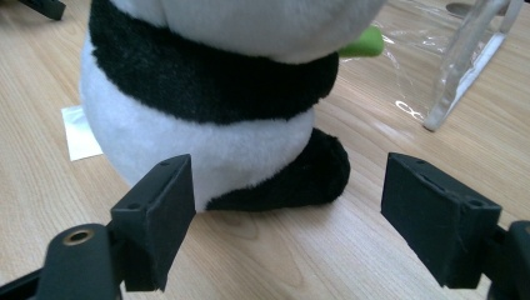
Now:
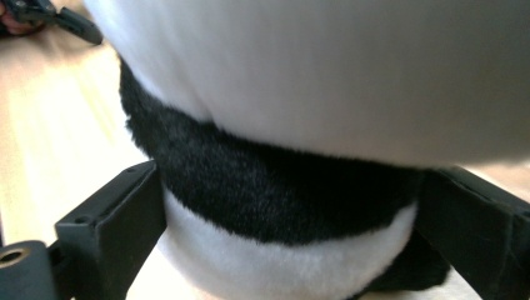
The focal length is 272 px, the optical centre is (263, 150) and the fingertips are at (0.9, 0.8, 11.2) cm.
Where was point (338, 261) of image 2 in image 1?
[251, 140]
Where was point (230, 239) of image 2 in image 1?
[177, 124]
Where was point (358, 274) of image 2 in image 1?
[266, 154]
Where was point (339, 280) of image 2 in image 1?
[254, 156]
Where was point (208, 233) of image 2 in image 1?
[161, 121]
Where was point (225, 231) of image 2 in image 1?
[173, 117]
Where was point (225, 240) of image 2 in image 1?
[174, 126]
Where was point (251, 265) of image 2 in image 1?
[192, 143]
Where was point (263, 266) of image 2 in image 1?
[200, 144]
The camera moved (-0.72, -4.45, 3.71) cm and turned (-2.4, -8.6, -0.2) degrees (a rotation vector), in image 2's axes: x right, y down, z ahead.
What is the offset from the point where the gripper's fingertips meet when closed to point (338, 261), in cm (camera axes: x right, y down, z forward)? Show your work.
Same point in image 1: (251, 140)
Lens distortion: small
Corrected for the turn = (251, 140) rotated by (2.4, 8.6, 0.2) degrees = (292, 129)
Shift in y = 129 - 261 = -132 px
Pixels from centre = 129 - 150 = -21 px
Depth = (focal length * move down - pixels from centre * move ahead) / shift = (272 * (-4.45) - (-21) * 3.71) / (-132) = (-1210.4 - (-77.91)) / (-132) = -1132.49 / (-132) = 8.6 cm
Right of the camera = (x - centre x) * depth / focal length = (338 - 263) * 8.6 / 272 = 2.4 cm
Down from the camera = (y - centre y) * depth / focal length = (261 - 150) * 8.6 / 272 = 3.5 cm
From the fingertips = (right, down, depth) - fingertips = (2.4, 3.5, 8.6) - (0.9, 0.8, 11.2) = (1.5, 2.7, -2.6) cm
Would closing now pinch that exact spot? maybe
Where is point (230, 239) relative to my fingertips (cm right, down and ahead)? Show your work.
Same point in image 1: (177, 124)
Lens distortion: small
Corrected for the turn = (177, 124) rotated by (2.4, 8.6, 0.2) degrees = (220, 113)
Shift in y = 113 - 239 = -126 px
Pixels from centre = 113 - 150 = -37 px
Depth = (focal length * move down - pixels from centre * move ahead) / shift = (272 * (-4.45) - (-37) * 3.71) / (-126) = (-1210.4 - (-137.27)) / (-126) = -1073.13 / (-126) = 8.5 cm
Right of the camera = (x - centre x) * depth / focal length = (230 - 263) * 8.5 / 272 = -1.0 cm
Down from the camera = (y - centre y) * depth / focal length = (239 - 150) * 8.5 / 272 = 2.8 cm
From the fingertips = (right, down, depth) - fingertips = (-1.0, 2.8, 8.5) - (0.9, 0.8, 11.2) = (-1.9, 2.0, -2.7) cm
Would closing now pinch that exact spot? maybe
